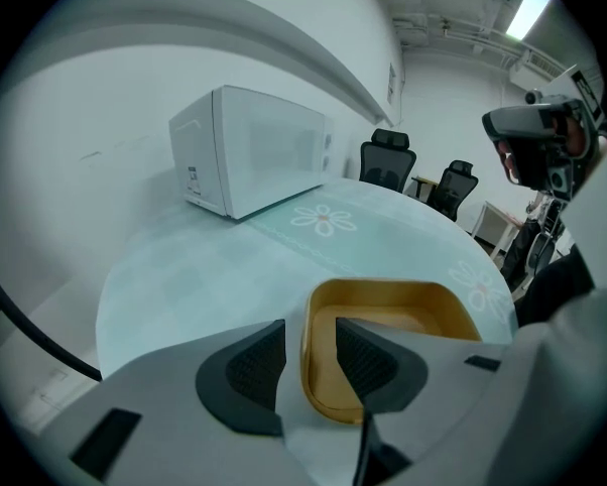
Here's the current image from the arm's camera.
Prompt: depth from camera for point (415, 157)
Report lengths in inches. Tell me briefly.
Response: Depth: 42.7in.

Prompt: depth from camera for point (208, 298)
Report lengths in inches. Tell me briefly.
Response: Depth: 6.4in.

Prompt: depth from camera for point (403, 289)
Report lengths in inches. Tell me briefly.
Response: Depth: 5.7in.

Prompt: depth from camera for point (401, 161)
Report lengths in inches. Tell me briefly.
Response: Depth: 45.2in.

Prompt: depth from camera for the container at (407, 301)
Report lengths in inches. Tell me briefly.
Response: Depth: 5.9in.

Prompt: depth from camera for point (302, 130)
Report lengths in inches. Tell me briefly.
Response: Depth: 13.7in.

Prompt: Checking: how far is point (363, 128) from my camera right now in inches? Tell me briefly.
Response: Close to 57.6in.

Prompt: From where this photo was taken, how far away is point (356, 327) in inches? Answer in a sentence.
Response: It's 3.1in away.

